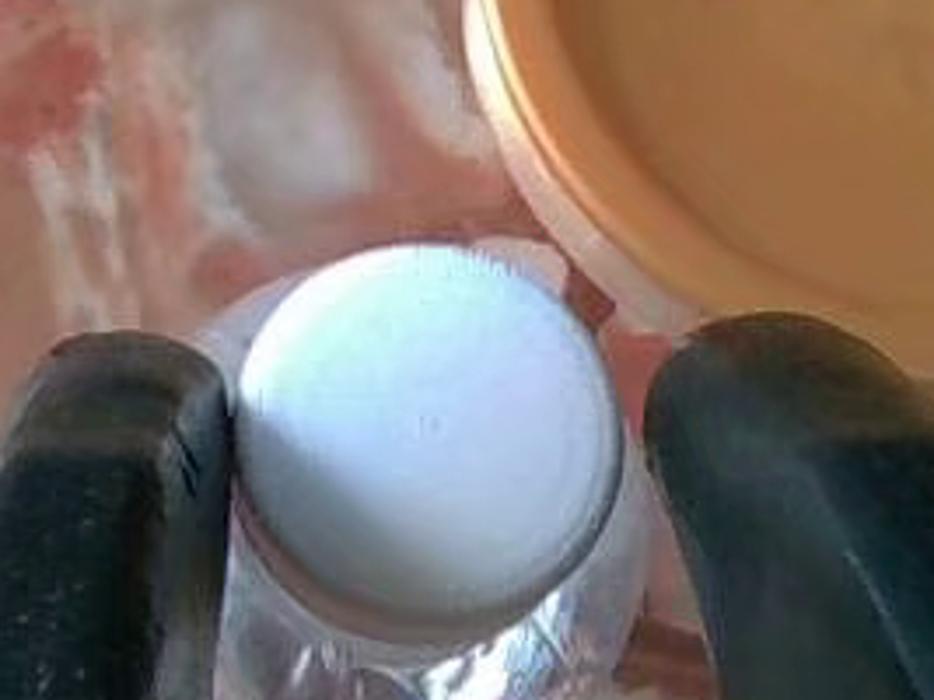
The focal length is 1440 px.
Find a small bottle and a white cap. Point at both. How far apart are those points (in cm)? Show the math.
Small bottle: pixel (442, 481), depth ≈ 9.7 cm
White cap: pixel (425, 400), depth ≈ 9.8 cm
Difference in the image plane ≈ 0.5 cm
Depth difference = 9.8 - 9.7 = 0.1 cm
Distance = sqrt(difference in the image plane^2 + depth difference^2) = sqrt(0.5^2 + 0.1^2) = 0.5 cm
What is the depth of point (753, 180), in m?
0.205
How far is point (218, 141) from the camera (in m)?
0.257
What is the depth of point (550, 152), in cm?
20.0
